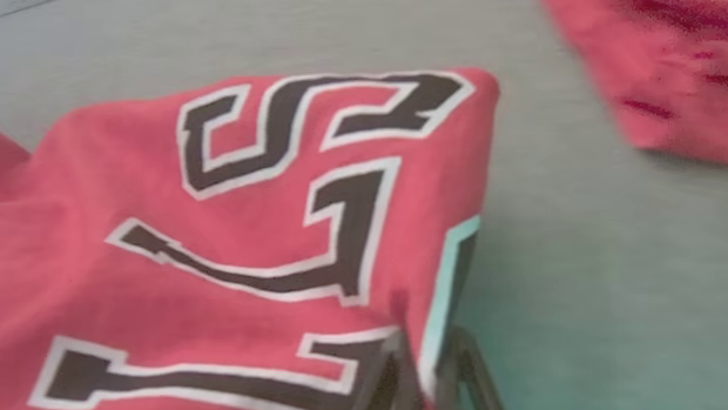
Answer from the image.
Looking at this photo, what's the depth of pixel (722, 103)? About 15.2 cm.
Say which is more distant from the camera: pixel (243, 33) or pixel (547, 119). Pixel (243, 33).
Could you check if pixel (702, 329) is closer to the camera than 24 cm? Yes.
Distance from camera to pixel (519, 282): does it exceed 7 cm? Yes.
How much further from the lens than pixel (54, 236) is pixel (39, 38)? About 17.5 cm.
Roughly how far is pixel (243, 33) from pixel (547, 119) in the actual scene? About 14.0 cm.
